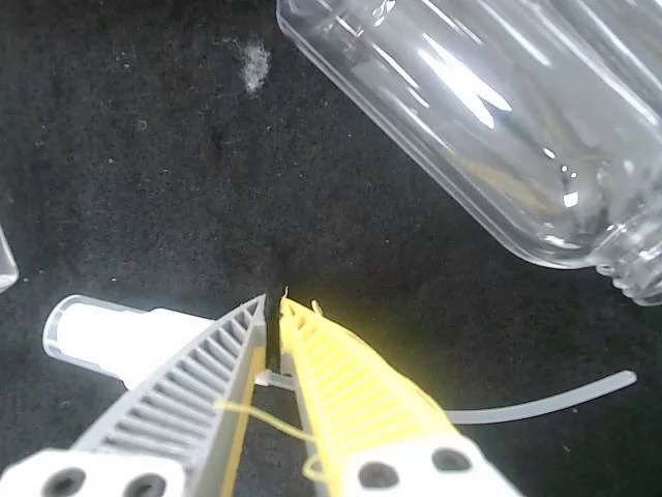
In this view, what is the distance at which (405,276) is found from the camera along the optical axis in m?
0.13

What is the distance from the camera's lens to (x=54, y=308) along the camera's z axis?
141mm

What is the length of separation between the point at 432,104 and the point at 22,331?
0.452 ft

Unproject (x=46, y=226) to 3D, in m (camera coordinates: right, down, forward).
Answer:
(-0.082, -0.005, 0.143)

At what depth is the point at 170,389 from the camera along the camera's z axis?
0.306 ft

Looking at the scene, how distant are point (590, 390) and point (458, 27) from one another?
0.341 feet

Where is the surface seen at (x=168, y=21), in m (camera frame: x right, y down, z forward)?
(-0.046, -0.067, 0.143)

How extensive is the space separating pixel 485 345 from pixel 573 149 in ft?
0.19

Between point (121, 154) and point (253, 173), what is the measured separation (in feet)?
0.13

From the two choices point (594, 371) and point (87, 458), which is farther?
point (594, 371)

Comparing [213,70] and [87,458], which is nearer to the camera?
[87,458]

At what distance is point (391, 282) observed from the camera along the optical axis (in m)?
0.13

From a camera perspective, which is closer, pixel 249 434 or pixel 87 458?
pixel 87 458

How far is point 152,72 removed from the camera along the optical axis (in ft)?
0.47

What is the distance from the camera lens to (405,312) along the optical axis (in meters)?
0.13

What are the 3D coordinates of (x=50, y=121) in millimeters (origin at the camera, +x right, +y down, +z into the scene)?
(-82, -37, 145)

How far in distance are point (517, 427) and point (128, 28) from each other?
16.1 centimetres

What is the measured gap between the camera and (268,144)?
0.14 metres

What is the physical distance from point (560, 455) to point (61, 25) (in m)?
0.19

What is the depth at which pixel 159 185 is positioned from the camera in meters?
0.14

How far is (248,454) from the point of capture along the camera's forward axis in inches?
5.25
